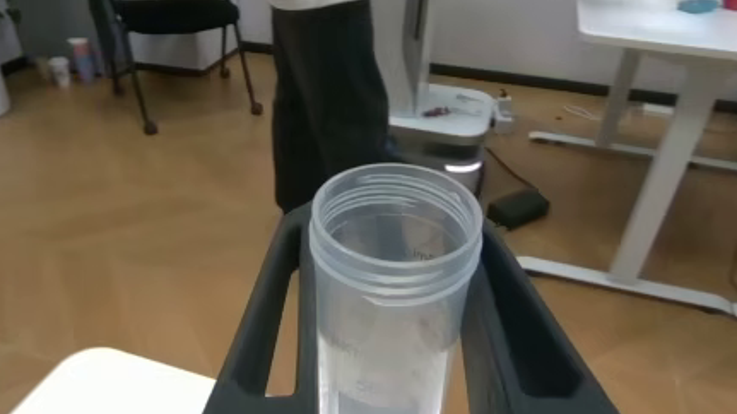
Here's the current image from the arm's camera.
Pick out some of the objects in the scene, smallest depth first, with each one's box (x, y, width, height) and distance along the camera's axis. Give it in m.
1. black power adapter: [487, 186, 64, 45]; 1.830 m
2. white paper cup: [48, 56, 24, 31]; 2.743 m

